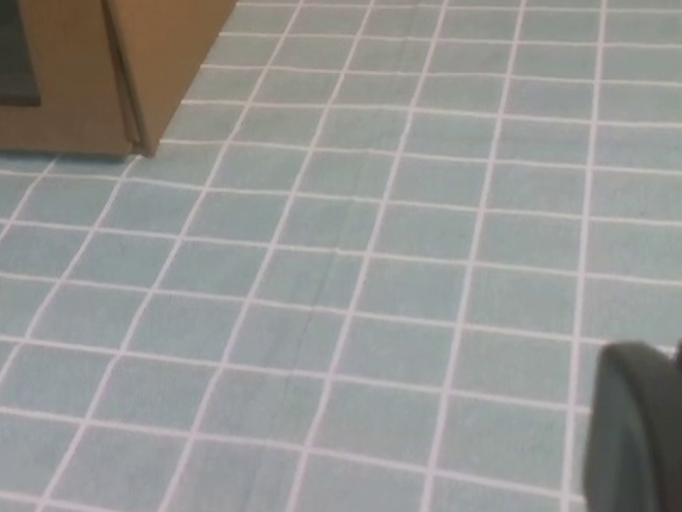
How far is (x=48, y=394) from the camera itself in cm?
43.8

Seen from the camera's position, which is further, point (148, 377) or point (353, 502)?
point (148, 377)

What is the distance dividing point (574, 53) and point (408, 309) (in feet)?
0.76

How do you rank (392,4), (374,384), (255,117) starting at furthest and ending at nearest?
1. (392,4)
2. (255,117)
3. (374,384)

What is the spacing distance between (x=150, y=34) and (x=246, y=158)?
0.285 feet

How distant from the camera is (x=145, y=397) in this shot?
432mm

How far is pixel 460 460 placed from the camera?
396 millimetres

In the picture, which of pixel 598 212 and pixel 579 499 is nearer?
pixel 579 499

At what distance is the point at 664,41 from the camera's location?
607 mm

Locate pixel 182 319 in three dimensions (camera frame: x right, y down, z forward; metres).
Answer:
(-0.073, 0.029, 0.466)

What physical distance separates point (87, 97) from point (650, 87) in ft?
1.00

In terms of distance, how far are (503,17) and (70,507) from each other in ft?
1.34

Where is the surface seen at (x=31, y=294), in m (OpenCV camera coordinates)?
(-0.150, 0.019, 0.488)

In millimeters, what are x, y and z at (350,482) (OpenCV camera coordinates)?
(3, 86, 392)

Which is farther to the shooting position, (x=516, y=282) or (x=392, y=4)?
(x=392, y=4)

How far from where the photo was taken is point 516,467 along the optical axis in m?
0.39

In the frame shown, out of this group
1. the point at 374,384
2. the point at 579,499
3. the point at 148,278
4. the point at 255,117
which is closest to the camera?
the point at 579,499

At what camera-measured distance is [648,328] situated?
0.44 metres

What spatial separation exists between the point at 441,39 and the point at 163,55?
6.85 inches

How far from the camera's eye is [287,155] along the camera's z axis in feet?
1.83

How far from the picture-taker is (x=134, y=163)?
0.56 meters

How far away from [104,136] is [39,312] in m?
0.12

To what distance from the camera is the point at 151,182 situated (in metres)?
0.55
